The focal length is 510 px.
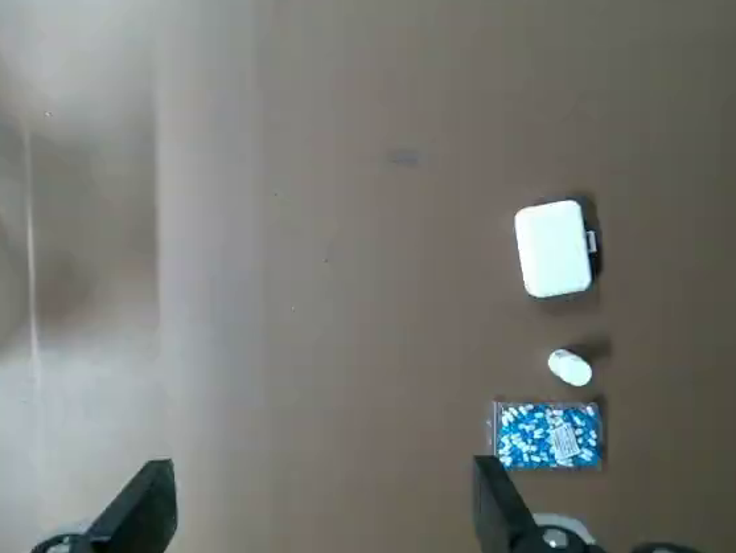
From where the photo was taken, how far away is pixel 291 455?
65.2 cm

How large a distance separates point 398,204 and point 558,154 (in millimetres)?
206

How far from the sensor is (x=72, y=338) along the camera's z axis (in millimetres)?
639

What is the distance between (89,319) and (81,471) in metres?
0.20

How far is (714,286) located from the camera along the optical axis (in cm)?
64.6

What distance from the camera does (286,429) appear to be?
0.65 m

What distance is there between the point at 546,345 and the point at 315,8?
50.4 centimetres

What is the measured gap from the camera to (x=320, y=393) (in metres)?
0.65

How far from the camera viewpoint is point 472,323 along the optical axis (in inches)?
25.39

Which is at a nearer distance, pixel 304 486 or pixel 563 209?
pixel 563 209

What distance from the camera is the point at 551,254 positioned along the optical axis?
607 mm

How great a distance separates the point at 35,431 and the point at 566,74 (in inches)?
31.83

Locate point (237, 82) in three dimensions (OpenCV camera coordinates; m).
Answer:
(-0.160, -0.237, 0.623)

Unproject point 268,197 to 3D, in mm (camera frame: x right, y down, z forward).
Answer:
(-123, -97, 632)

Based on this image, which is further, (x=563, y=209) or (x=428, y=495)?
(x=428, y=495)

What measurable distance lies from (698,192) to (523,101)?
0.802 ft

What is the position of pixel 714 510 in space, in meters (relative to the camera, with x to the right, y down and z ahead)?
(0.448, 0.302, 0.664)

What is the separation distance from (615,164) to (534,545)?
2.080ft

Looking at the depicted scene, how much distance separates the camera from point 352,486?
0.66m

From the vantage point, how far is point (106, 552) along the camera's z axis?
0.10m
